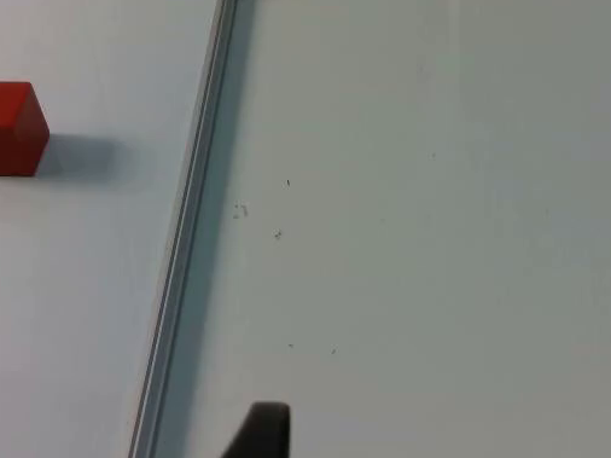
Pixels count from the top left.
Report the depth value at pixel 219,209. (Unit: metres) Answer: 0.53 metres
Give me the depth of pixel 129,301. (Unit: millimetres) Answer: 472 millimetres
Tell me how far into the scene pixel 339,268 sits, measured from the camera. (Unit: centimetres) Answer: 49 centimetres
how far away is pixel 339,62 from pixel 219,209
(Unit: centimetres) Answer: 20 centimetres
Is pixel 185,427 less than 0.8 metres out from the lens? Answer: yep
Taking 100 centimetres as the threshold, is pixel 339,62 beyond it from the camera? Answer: nope
